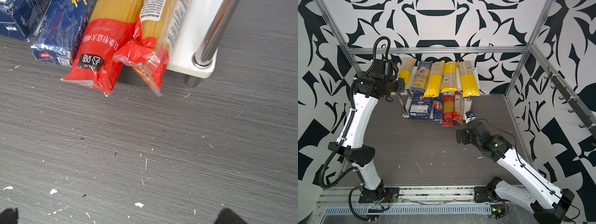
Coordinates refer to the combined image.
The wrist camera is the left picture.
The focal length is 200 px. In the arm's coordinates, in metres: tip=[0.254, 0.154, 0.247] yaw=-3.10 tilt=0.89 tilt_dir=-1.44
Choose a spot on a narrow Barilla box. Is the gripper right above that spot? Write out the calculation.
Narrow Barilla box: at (69, 4)
Going straight down, the gripper lands at: (134, 204)
Offset right in the picture ≈ -0.086 m
Offset up in the picture ≈ 0.268 m
Picture right, in the arm's axes = (cos(yaw), sin(yaw)) = (cos(-3.10), sin(-3.10)) = (-0.999, -0.042)
Picture up, in the arm's axes = (-sin(yaw), cos(yaw)) = (0.042, -0.999)
Move = offset right × picture right + offset up × picture up = -0.086 × (-0.999, -0.042) + 0.268 × (0.042, -0.999) = (0.097, -0.264) m
Target = tip + move = (0.254, 0.154) + (0.097, -0.264) = (0.351, -0.110) m
Length of the move = √(0.097² + (-0.264)²) = 0.281 m
Lined up (within 0.02 m)? 0.281 ≥ 0.02, so no
